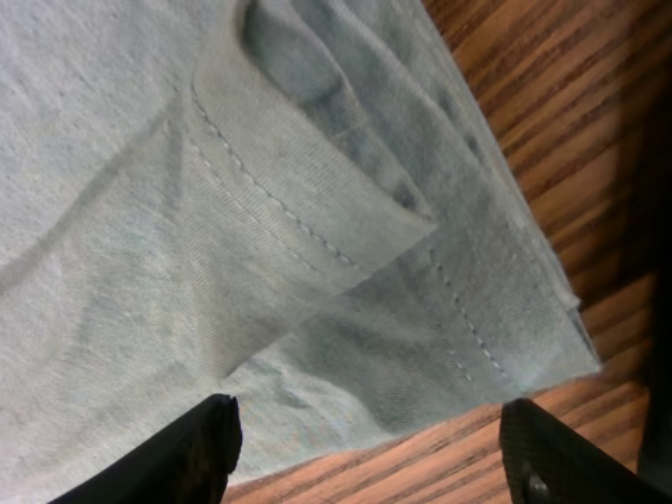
Q1. Point (249, 31) closer than 0.044 meters to the lens?
A1. no

Q2. Calculate the distance from point (333, 408) to point (458, 83). In m, please.
A2. The real-world distance between point (333, 408) and point (458, 83) is approximately 0.082 meters.

Q3. Which one is deeper in the image, point (605, 123) or point (308, 391)?
A3. In terms of distance to the camera, between point (308, 391) and point (605, 123) the larger belongs to point (308, 391).

